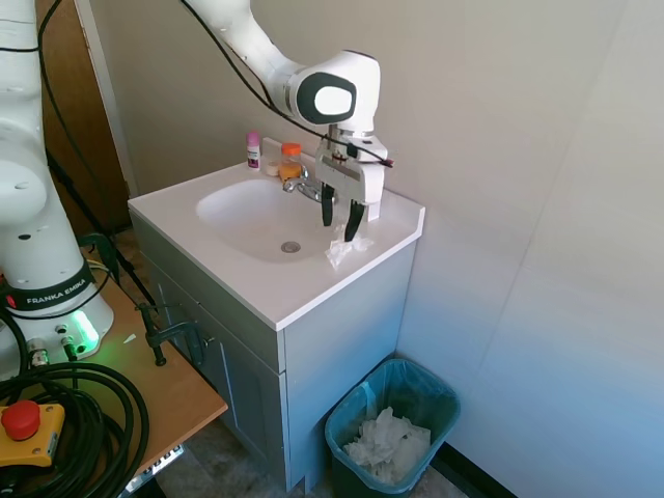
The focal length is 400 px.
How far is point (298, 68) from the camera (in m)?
0.699
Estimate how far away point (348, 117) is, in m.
0.713
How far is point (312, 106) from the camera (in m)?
0.668
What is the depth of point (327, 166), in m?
0.838
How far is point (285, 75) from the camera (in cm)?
71.1
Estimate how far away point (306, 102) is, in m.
0.665
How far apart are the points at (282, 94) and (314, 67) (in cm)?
7.6
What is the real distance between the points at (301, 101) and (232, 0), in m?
0.171
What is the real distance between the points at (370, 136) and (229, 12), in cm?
31.5
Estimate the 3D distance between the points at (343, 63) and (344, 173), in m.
0.195
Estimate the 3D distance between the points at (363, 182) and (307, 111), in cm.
15.6
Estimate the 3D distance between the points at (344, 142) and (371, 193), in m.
0.105
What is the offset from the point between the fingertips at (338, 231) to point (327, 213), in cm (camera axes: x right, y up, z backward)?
-2.5, 4.1, -1.4
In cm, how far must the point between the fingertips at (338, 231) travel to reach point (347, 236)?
5.1
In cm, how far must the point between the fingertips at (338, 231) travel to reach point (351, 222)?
7.1
